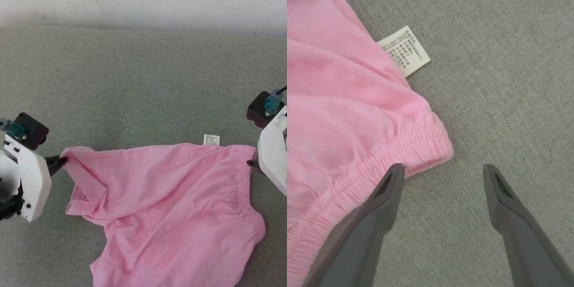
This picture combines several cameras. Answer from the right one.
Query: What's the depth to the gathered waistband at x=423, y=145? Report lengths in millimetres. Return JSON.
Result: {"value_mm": 117}
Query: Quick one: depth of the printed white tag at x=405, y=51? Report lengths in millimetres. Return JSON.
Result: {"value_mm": 133}
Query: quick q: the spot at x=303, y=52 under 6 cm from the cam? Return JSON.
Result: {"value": false}
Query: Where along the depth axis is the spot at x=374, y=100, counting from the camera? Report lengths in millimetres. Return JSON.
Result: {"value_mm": 123}
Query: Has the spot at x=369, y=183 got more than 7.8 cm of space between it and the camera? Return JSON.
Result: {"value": true}
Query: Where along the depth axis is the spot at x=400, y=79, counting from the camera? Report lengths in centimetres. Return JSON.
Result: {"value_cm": 12.3}
